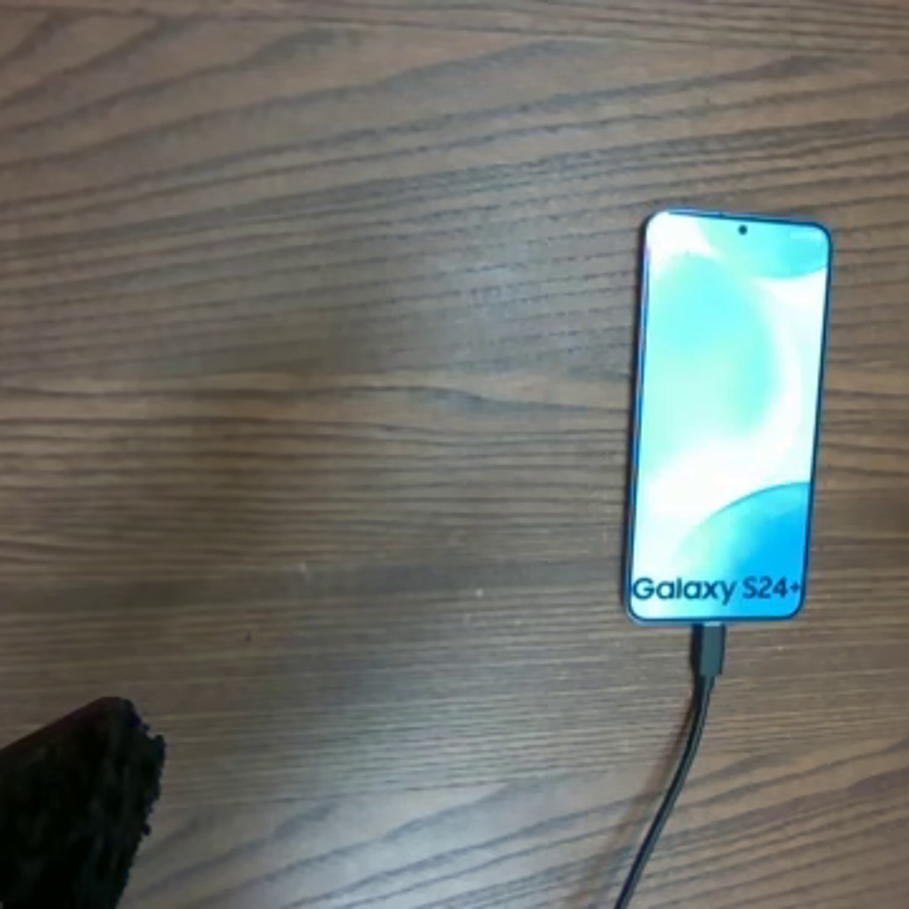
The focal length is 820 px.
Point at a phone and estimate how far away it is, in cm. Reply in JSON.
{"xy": [736, 266], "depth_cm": 31.1}
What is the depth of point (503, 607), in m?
0.32
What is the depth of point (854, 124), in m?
0.32
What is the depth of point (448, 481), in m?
0.31
